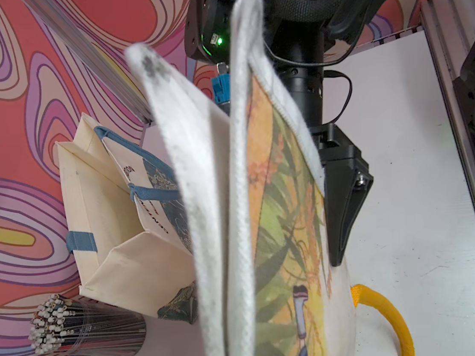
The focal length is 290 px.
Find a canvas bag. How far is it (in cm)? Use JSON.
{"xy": [129, 244], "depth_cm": 35.7}
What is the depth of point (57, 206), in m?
0.635
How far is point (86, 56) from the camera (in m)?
0.729
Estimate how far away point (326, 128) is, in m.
0.228
